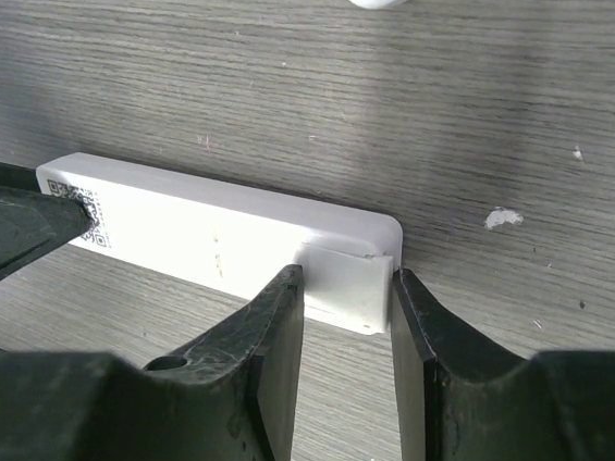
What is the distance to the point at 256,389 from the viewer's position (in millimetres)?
69

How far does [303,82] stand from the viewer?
0.13m

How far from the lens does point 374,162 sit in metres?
0.13

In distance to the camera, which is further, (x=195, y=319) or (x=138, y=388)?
(x=195, y=319)

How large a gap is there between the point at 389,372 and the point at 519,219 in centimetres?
7.8

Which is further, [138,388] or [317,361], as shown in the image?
[317,361]

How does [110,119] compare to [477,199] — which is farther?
[110,119]

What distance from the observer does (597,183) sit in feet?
0.35

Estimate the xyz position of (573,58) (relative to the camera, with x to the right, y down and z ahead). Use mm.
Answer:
(58, -38, 96)

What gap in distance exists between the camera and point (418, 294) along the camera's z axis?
0.12 meters

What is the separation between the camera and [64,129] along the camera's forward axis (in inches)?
7.50

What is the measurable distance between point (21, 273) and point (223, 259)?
0.16 meters

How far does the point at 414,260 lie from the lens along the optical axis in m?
0.14

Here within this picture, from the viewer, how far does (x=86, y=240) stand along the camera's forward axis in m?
0.19

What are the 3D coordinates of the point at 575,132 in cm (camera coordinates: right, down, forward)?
(6.2, -2.3, 10.3)

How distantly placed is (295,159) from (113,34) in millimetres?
72

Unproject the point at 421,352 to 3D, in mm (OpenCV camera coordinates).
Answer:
(20, 21, 79)

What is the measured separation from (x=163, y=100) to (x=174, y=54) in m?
0.02

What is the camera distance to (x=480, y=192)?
0.12 meters

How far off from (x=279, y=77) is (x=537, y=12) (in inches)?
2.72

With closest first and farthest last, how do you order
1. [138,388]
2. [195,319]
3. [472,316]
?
[138,388]
[472,316]
[195,319]

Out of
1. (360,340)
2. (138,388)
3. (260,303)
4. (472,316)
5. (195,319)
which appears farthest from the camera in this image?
(195,319)

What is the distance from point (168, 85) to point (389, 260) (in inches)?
3.56
